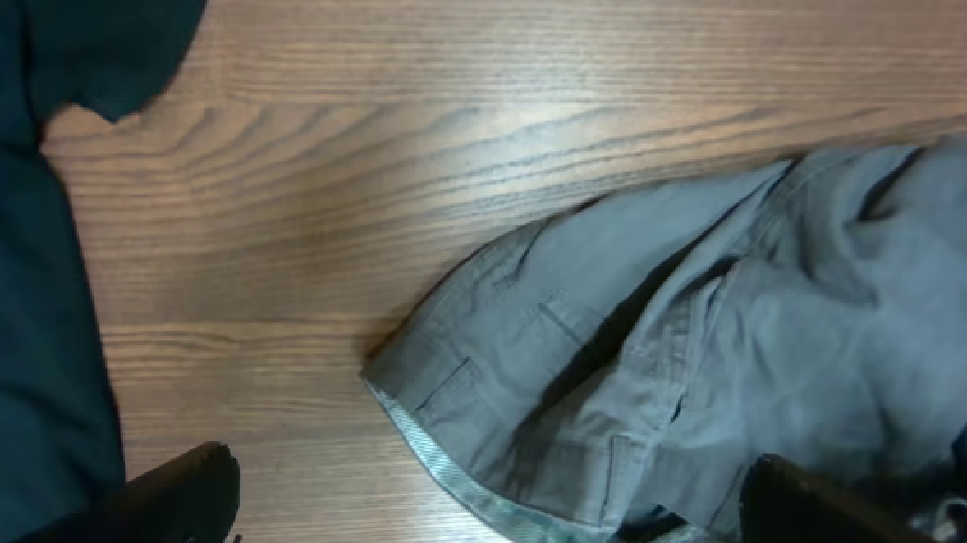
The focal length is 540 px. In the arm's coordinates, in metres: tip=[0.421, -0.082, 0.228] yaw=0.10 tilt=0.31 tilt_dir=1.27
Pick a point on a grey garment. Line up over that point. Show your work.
Grey garment: at (724, 319)
Spot straight below the gripper: (445, 275)
Gap right in the picture ≈ 0.166 m
Gap up in the picture ≈ -0.023 m
Picture right, in the arm's axes = (cos(yaw), sin(yaw)) = (cos(0.10), sin(0.10)) = (0.995, 0.100)
Picture up, in the arm's axes = (-sin(yaw), cos(yaw)) = (-0.100, 0.995)
Move = gap right × picture right + gap up × picture up = 0.166 × (0.995, 0.100) + (-0.023) × (-0.100, 0.995) = (0.167, -0.006) m
Goal = tip + move = (0.421, -0.082) + (0.167, -0.006) = (0.588, -0.088) m
Length of the move = √(0.167² + (-0.006)²) = 0.167 m
Lined up before moving (within 0.02 m)? 0.167 ≥ 0.02, so no
